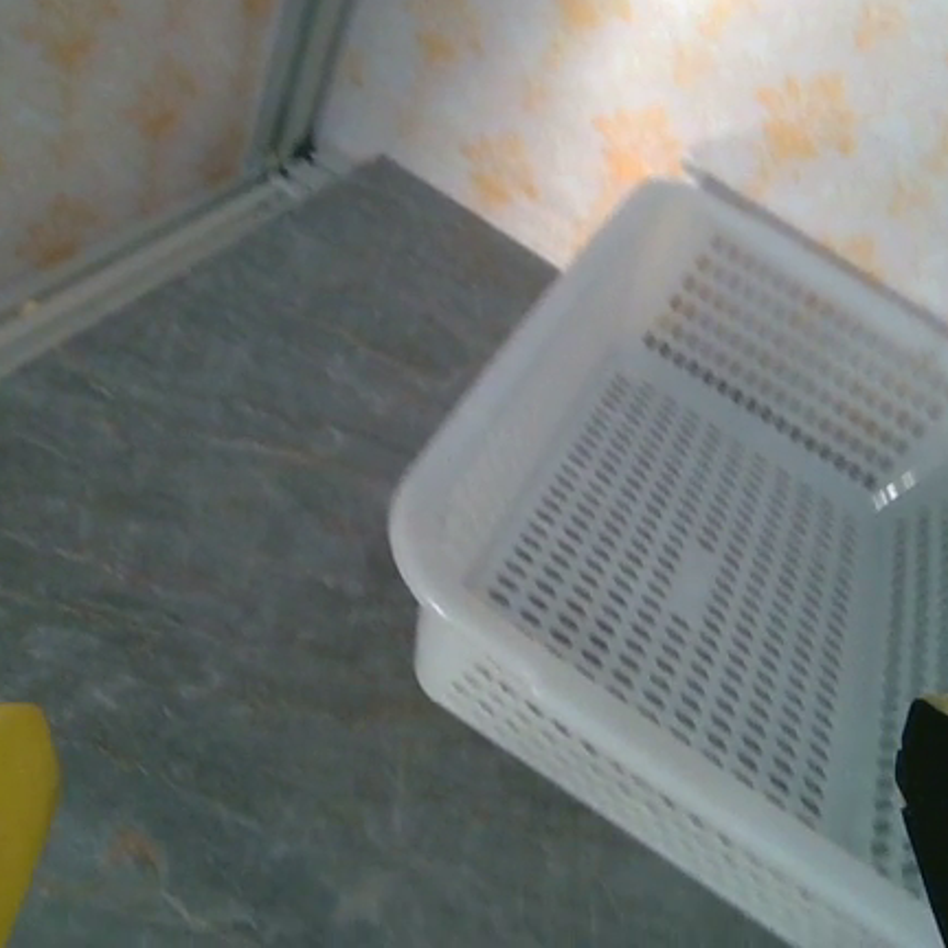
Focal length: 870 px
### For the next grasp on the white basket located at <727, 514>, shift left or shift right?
right

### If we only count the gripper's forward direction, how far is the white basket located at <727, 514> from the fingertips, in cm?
33 cm

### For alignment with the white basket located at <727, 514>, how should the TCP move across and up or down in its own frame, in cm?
right 14 cm, down 18 cm

